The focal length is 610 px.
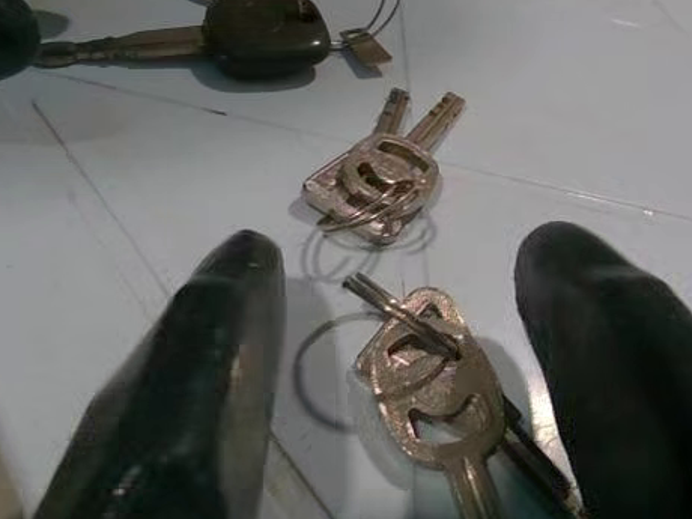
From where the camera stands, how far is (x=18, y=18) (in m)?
0.114

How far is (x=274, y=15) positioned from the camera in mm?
165

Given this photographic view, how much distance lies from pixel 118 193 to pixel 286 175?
0.124 ft

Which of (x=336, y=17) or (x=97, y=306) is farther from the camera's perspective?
(x=336, y=17)

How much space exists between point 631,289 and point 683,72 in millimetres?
170

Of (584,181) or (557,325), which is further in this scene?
(584,181)

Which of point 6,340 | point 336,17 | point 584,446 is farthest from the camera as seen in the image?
point 336,17

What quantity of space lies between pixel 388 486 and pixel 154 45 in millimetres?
128

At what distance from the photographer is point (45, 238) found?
0.402 ft

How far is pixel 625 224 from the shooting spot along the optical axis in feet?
0.492

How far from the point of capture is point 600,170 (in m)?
0.162

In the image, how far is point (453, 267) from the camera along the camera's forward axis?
5.23 inches

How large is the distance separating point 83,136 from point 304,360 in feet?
0.254

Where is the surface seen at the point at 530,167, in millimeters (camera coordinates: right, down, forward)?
(49, -24, 159)

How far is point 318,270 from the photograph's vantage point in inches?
5.04

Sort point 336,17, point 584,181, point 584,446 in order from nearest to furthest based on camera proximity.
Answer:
point 584,446
point 584,181
point 336,17

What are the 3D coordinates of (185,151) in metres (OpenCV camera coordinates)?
(-0.038, -0.026, 0.144)

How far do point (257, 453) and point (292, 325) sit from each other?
0.101ft

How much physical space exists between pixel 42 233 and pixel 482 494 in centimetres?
9.6

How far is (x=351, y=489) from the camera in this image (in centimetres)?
9.9

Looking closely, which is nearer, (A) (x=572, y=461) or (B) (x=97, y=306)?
(A) (x=572, y=461)

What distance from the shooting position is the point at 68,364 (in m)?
0.105

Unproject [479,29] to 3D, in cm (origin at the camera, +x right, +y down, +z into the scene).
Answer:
(4.5, -7.9, 20.3)
